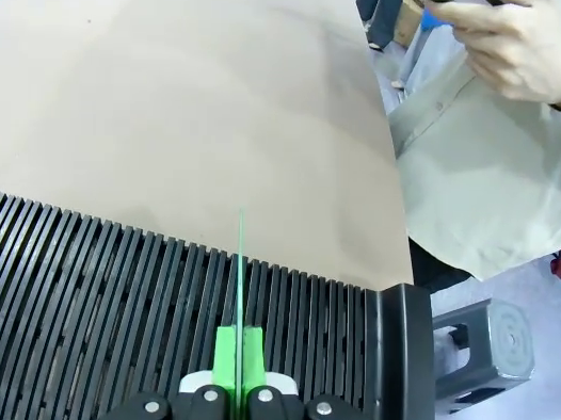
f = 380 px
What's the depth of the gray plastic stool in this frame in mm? 971
